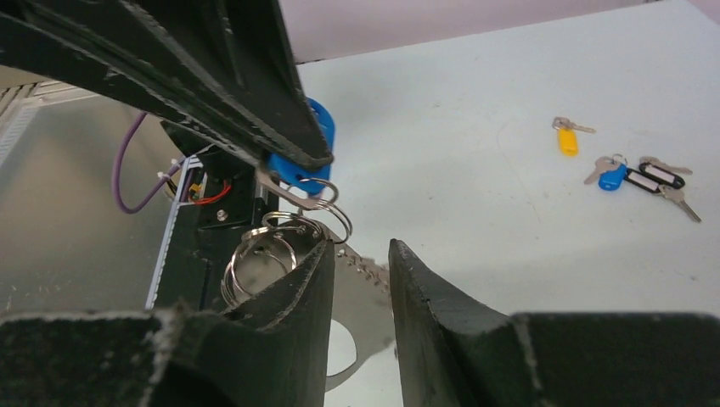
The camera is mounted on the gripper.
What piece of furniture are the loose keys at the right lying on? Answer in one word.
Table
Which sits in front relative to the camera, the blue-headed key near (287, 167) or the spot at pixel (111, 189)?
blue-headed key near (287, 167)
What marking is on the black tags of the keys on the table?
The black tags have a white rectangular label on them.
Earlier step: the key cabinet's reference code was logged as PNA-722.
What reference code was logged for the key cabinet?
The key cabinet's reference code was logged as PNA-722.
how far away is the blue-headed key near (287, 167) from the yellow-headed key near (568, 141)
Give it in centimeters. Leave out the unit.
46.5
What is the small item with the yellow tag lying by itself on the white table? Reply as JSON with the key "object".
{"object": "key"}
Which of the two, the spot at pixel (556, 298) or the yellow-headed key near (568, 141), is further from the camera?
yellow-headed key near (568, 141)
